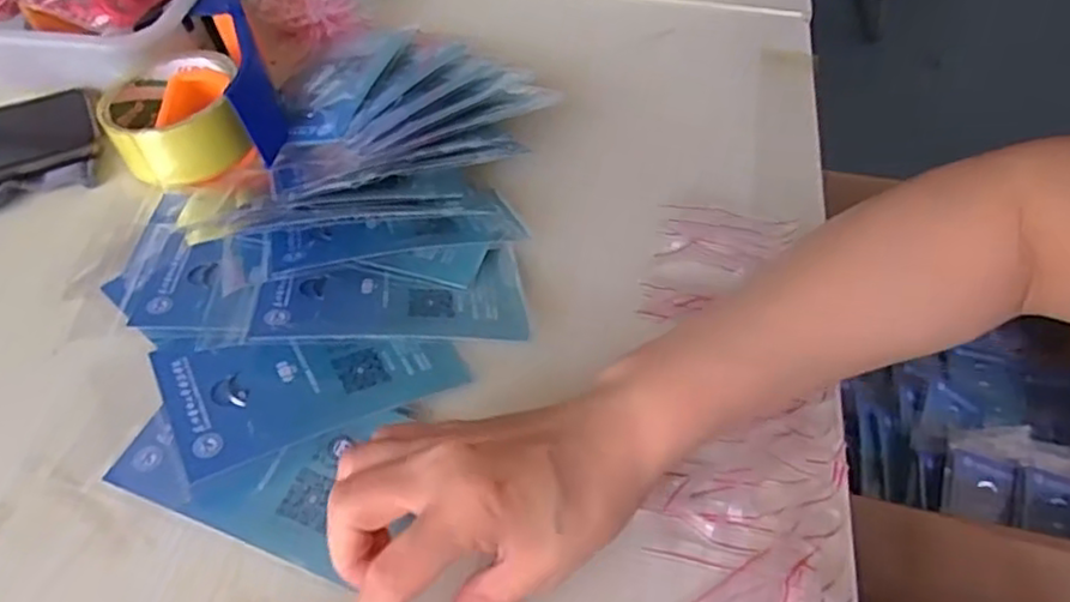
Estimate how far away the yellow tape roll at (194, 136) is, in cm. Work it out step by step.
Endpoints: (99, 128), (234, 66)
True span ≈ 9.5 cm
Apparent span = √((234 − 99)² + (128 − 66)²) = 149 px
Focal length ≈ 770 px
Depth = focal length × true span ÷ apparent span = 770 × 9.5 ÷ 149 = 49.1 cm
